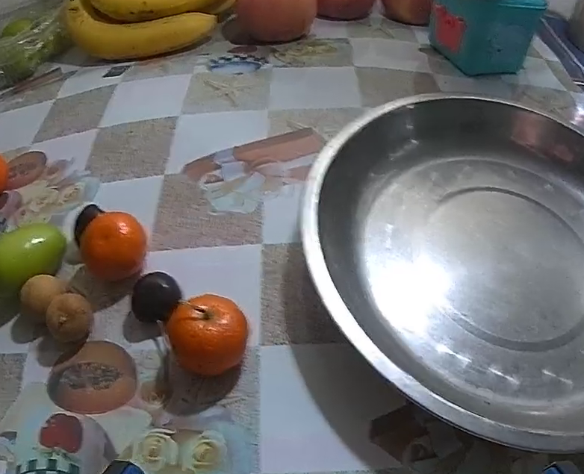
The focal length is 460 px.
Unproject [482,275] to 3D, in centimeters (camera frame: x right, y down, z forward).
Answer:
(10.4, 1.8, 23.6)

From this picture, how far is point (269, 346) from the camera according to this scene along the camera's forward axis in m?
0.22

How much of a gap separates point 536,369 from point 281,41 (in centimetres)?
35.0

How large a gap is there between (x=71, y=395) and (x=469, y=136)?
0.29m

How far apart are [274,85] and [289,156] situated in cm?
8.7

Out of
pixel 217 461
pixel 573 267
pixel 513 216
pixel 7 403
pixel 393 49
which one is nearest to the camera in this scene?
pixel 217 461

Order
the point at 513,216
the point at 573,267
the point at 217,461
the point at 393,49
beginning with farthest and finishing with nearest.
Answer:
the point at 393,49
the point at 513,216
the point at 573,267
the point at 217,461

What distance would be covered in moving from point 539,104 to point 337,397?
30.6 cm

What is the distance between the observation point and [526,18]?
31.9 centimetres

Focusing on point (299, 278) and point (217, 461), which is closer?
point (217, 461)

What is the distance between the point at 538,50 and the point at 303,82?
0.870 feet

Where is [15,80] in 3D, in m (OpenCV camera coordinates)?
(-0.303, -0.188, 0.420)

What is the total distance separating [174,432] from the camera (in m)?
0.19

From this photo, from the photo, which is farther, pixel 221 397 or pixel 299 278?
pixel 299 278

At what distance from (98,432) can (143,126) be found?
22.3cm

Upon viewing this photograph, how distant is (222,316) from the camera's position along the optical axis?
19.7 centimetres

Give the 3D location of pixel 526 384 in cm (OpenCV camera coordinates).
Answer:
(11.4, 6.8, 19.4)

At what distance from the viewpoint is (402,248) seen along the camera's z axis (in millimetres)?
247

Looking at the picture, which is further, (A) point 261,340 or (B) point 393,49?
(B) point 393,49

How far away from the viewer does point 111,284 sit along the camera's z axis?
245 millimetres

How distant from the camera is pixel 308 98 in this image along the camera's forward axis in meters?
0.34

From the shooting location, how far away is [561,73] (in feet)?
1.26

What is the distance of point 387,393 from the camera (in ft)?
0.65
